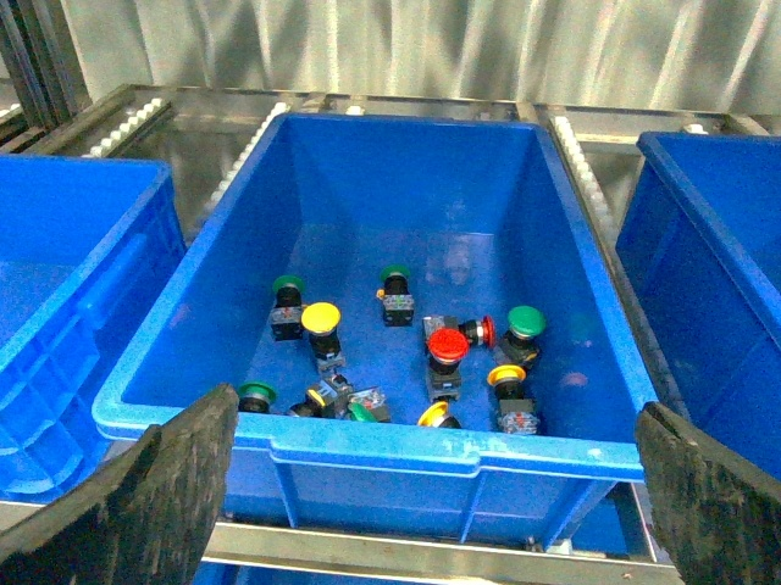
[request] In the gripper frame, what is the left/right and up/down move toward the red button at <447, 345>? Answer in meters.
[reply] right: 0.048 m / down: 0.210 m
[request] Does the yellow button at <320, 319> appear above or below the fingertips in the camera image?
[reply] above
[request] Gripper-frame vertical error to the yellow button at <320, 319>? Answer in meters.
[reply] down: 0.206 m
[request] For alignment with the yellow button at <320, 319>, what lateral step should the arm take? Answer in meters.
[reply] left: 0.081 m
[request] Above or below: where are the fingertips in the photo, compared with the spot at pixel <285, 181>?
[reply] below
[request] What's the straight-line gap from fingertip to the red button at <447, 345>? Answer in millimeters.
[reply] approximately 383 mm
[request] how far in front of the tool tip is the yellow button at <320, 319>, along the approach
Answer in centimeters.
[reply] approximately 35.8 cm
